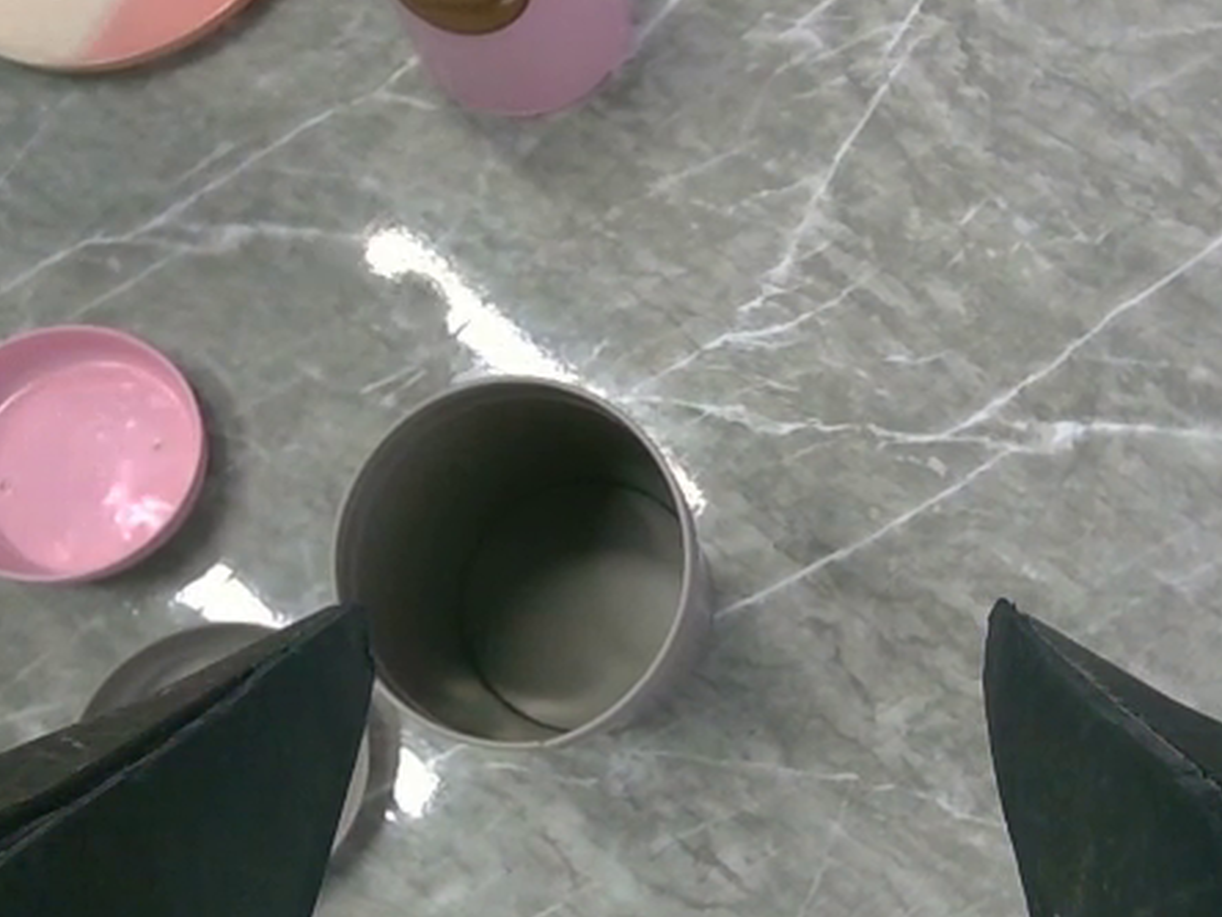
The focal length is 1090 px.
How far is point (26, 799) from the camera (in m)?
0.08
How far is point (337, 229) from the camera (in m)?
0.49
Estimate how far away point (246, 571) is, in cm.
46.6
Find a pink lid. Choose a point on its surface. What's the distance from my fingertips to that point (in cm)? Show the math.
Where the fingertips would meet: at (669, 632), depth ~ 14.9 cm
Pink lid: at (64, 455), depth ~ 46.6 cm
Ahead = object depth - fingertip depth = 46.6 - 14.9 = 31.7 cm
Right of the fingertips ~ -27.4 cm
Down from the fingertips ~ -3.7 cm
Total distance = sqrt(ahead**2 + right**2 + down**2) = sqrt(31.7**2 + (-27.4)**2 + (-3.7)**2) = 42.1 cm
